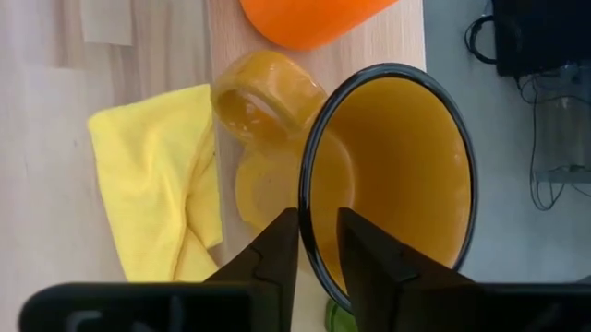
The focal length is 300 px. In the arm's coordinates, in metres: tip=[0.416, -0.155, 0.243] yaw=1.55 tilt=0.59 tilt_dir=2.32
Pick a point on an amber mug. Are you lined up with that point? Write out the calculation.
Amber mug: at (364, 148)
Spot straight below the gripper: (212, 192)
Error right in the image ≈ 0.045 m
Error up in the image ≈ 0.030 m
Image right, in the arm's axes = (cos(yaw), sin(yaw)) = (cos(1.55), sin(1.55)) = (0.021, 1.000)
Image up, in the arm's axes = (-sin(yaw), cos(yaw)) = (-1.000, 0.021)
Move = error right * image right + error up * image up = 0.045 * (0.021, 1.000) + 0.030 * (-1.000, 0.021) = (-0.029, 0.046) m
Goal = tip + move = (0.416, -0.155) + (-0.029, 0.046) = (0.387, -0.109) m
Distance to move = sqrt((-0.029)^2 + 0.046^2) = 0.054 m
Lined up (within 0.02 m)? 0.054 >= 0.02, so no
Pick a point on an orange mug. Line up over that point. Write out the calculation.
Orange mug: at (300, 24)
Spot straight below the gripper: (212, 192)
Error right in the image ≈ 0.020 m
Error up in the image ≈ 0.103 m
Image right, in the arm's axes = (cos(yaw), sin(yaw)) = (cos(1.55), sin(1.55)) = (0.021, 1.000)
Image up, in the arm's axes = (-sin(yaw), cos(yaw)) = (-1.000, 0.021)
Move = error right * image right + error up * image up = 0.020 * (0.021, 1.000) + 0.103 * (-1.000, 0.021) = (-0.103, 0.022) m
Goal = tip + move = (0.416, -0.155) + (-0.103, 0.022) = (0.313, -0.133) m
Distance to move = sqrt((-0.103)^2 + 0.022^2) = 0.105 m
Already lined up (within 0.02 m)? 0.105 >= 0.02, so no
